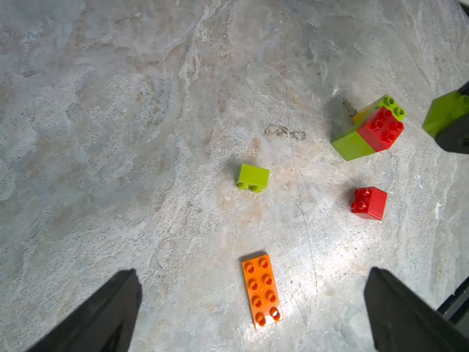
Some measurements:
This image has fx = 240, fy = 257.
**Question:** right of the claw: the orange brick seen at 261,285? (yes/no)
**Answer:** Yes

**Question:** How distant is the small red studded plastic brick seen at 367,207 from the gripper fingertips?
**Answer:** 0.228m

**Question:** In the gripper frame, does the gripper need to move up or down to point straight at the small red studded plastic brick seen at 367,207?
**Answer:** Down

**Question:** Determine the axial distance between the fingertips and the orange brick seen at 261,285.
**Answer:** 0.105m

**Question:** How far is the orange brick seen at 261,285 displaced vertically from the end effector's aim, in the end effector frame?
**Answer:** Down by 0.156m

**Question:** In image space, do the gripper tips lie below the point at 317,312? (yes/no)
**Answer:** No

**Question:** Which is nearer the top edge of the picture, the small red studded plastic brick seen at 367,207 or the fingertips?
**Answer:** The small red studded plastic brick seen at 367,207

